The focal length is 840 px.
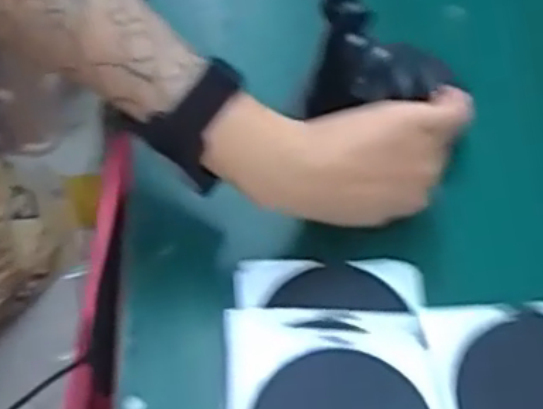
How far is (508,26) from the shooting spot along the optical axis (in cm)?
66.6

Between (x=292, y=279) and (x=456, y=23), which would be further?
(x=456, y=23)

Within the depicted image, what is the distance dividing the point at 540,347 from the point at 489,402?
0.040m

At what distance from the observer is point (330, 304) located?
501 mm

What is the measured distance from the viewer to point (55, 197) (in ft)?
4.524

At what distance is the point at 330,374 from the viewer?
0.441m

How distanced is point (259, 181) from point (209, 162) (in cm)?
2.9

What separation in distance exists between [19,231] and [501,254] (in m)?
0.729

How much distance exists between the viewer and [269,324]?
47.7 centimetres

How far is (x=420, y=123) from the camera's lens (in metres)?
0.461

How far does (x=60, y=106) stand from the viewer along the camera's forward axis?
1398 millimetres

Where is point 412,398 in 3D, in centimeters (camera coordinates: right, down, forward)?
(7.1, 9.8, 44.0)

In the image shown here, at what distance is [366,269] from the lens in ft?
1.699

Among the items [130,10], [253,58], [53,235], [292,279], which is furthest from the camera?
[53,235]

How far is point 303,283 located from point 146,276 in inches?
3.77

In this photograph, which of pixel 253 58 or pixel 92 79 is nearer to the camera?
pixel 92 79

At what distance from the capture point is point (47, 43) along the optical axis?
0.417 meters

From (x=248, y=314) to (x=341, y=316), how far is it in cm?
5.4

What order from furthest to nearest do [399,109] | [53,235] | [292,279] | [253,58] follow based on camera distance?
[53,235] → [253,58] → [292,279] → [399,109]

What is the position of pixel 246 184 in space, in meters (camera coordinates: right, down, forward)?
(-0.014, -0.011, 0.453)

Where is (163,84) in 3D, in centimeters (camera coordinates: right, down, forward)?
(-5.5, -6.1, 42.3)

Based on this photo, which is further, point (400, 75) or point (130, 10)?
point (400, 75)

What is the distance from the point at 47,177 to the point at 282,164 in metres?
1.029
